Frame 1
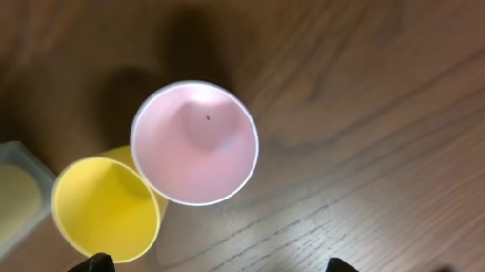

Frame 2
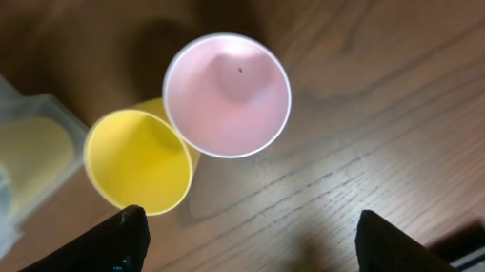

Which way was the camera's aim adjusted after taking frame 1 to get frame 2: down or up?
Down

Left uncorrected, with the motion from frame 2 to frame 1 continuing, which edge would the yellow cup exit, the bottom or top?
Bottom

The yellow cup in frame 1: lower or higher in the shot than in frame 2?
Lower

